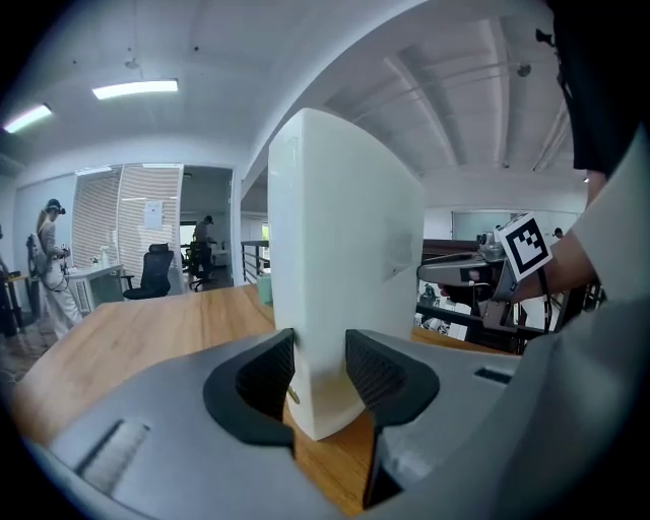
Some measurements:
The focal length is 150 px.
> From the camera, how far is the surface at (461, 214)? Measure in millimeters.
The camera is 5097 millimeters from the surface at (461, 214).
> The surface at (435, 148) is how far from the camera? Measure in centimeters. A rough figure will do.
It's roughly 319 centimeters from the lens.
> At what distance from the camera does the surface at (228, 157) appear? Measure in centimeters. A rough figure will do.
219 centimeters from the camera.
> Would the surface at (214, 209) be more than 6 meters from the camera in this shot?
no
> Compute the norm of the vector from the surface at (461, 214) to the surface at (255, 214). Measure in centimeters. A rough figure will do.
838 centimeters
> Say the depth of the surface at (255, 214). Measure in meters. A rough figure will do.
Somewhere near 5.18 meters.
